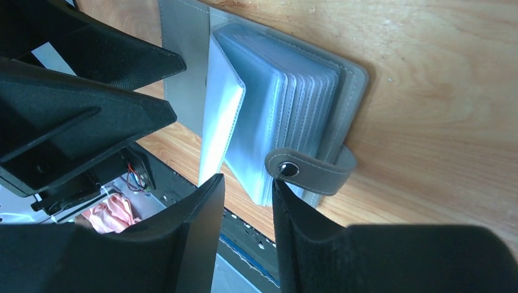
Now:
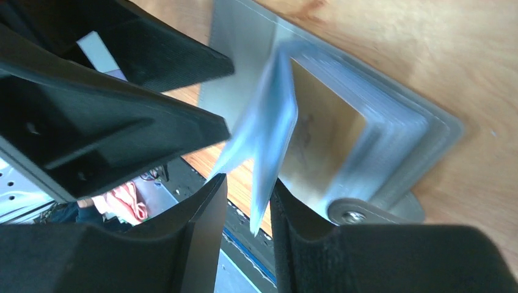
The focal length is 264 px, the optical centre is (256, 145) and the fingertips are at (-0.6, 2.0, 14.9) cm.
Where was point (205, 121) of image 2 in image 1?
[149, 104]
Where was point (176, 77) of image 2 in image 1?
[132, 78]
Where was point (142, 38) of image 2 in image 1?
[93, 43]
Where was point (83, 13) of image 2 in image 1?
[36, 27]
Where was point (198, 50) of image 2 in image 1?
[148, 50]
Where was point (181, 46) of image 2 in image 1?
[132, 48]
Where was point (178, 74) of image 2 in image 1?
[134, 75]
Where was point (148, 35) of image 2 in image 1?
[99, 41]
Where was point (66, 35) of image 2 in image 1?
[18, 45]
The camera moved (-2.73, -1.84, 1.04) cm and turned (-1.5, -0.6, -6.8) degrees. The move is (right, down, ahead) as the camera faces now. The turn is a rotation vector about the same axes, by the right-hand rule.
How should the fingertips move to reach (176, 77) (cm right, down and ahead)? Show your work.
In image 1: (132, 78)
Lens distortion: small
Corrected for the turn = (132, 78) rotated by (1.5, 0.6, 6.8) degrees = (144, 57)
Shift in x = 144 - 176 = -32 px
Pixels from centre = 144 - 256 = -112 px
Depth = (focal length × move right - pixels from centre × move ahead) / shift = (264 × (-2.73) - (-112) × 1.04) / (-32) = (-720.72 - (-116.48)) / (-32) = -604.24 / (-32) = 18.9 cm
Right of the camera = (x - centre x) × depth / focal length = (176 - 256) × 18.9 / 264 = -5.7 cm
Down from the camera = (y - centre y) × depth / focal length = (77 - 145) × 18.9 / 264 = -4.9 cm
Offset = (right, down, depth) - fingertips = (-5.7, -4.9, 18.9) - (-0.6, 2.0, 14.9) = (-5.1, -6.9, 4.0) cm
Would closing now pinch that exact spot? no
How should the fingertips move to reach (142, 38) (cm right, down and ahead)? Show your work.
In image 1: (93, 43)
Lens distortion: small
Corrected for the turn = (93, 43) rotated by (1.5, 0.6, 6.8) degrees = (109, 17)
Shift in x = 109 - 142 = -33 px
Pixels from centre = 109 - 256 = -147 px
Depth = (focal length × move right - pixels from centre × move ahead) / shift = (264 × (-2.73) - (-147) × 1.04) / (-33) = (-720.72 - (-152.88)) / (-33) = -567.84 / (-33) = 17.2 cm
Right of the camera ≈ -7.6 cm
Down from the camera ≈ -7.1 cm
Offset = (right, down, depth) - fingertips = (-7.6, -7.1, 17.2) - (-0.6, 2.0, 14.9) = (-7.0, -9.1, 2.3) cm
Would closing now pinch that exact spot? no
